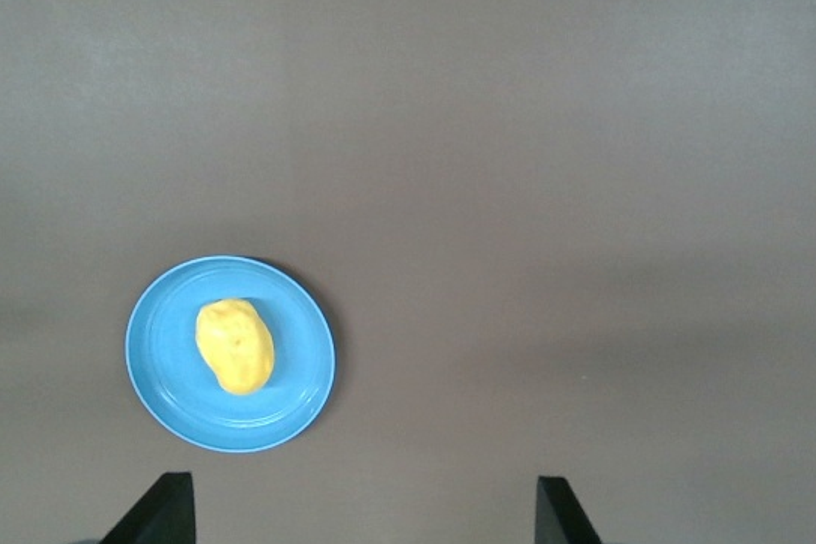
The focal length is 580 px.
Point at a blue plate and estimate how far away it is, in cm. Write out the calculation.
Position in the image: (176, 386)
Edge pixels: (125, 353), (334, 353)
Span in the image = 334 - 125 = 209 px
Real span ≈ 19.9 cm
Distance from the camera = focal length * real span / span in the image = 580 * 19.9 / 209 = 55.2 cm
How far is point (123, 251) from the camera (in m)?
0.549
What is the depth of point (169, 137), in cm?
52.7
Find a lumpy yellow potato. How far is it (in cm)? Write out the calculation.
Position in the image: (233, 338)
Edge pixels: (210, 304), (262, 385)
Span in the image = sqrt((262 - 210)^2 + (385 - 304)^2) = 96 px
Real span ≈ 8.7 cm
Distance from the camera = focal length * real span / span in the image = 580 * 8.7 / 96 = 52.6 cm
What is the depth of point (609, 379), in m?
0.579
